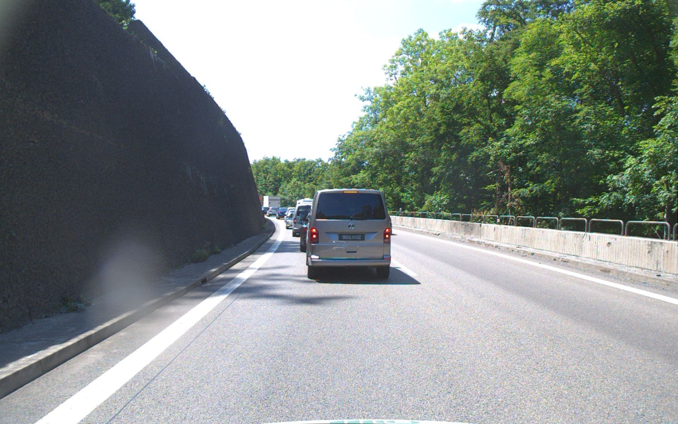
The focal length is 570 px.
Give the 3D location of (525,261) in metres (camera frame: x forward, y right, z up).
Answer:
(16.93, 5.39, -1.51)

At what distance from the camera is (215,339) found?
21.6 ft

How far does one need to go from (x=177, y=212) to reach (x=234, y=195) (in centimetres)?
1177

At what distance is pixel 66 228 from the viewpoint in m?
8.29

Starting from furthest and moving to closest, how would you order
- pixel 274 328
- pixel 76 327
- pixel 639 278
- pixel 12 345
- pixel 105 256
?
pixel 639 278
pixel 105 256
pixel 274 328
pixel 76 327
pixel 12 345

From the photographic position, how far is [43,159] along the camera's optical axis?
8.07 metres

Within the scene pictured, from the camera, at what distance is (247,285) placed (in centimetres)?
1129

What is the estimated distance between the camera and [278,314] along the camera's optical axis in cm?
829

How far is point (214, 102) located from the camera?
28.6 m

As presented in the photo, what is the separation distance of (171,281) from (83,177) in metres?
2.65

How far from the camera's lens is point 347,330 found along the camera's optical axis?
7.29 metres

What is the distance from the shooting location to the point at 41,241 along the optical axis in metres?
7.46

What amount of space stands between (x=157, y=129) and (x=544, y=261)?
11484 millimetres

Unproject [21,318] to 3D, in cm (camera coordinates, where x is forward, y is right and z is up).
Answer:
(658, -373, -121)

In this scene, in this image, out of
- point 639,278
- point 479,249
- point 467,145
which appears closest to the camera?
point 639,278

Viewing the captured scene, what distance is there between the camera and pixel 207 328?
7.14 metres

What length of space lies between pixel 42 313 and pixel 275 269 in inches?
304

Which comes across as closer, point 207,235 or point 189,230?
point 189,230

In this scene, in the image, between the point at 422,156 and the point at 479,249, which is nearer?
the point at 479,249

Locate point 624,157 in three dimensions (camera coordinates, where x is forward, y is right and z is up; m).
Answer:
(25.18, 12.39, 2.17)

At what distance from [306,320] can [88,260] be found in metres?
3.55

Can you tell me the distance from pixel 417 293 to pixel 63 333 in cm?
621

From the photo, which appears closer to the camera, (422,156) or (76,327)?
(76,327)
